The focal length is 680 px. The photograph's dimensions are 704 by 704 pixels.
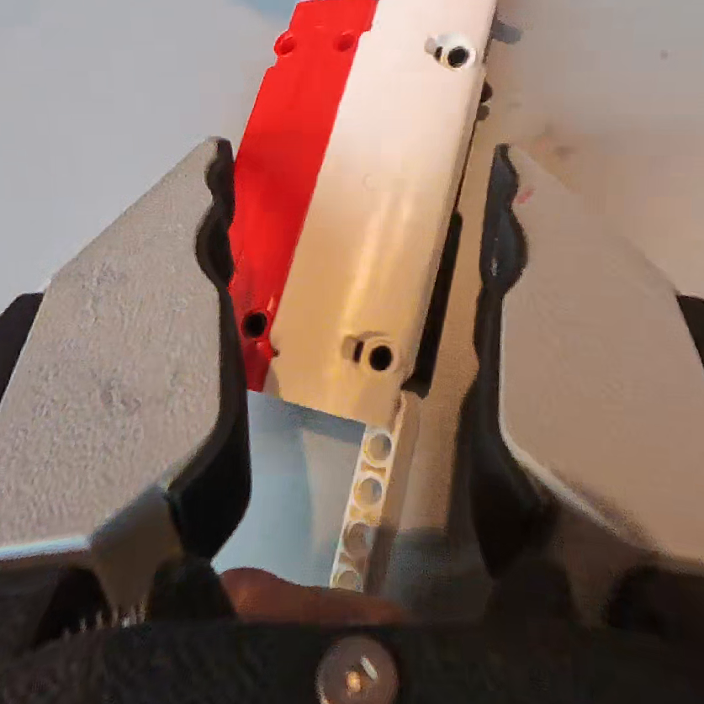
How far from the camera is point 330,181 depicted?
135 mm

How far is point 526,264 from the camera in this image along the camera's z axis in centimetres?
9.6

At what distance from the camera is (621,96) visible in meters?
0.150

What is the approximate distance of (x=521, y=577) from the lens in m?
0.065

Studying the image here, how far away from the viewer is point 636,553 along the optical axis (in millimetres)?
67

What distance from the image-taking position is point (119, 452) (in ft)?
0.247

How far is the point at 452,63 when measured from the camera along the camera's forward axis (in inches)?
5.39

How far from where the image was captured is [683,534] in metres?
0.068
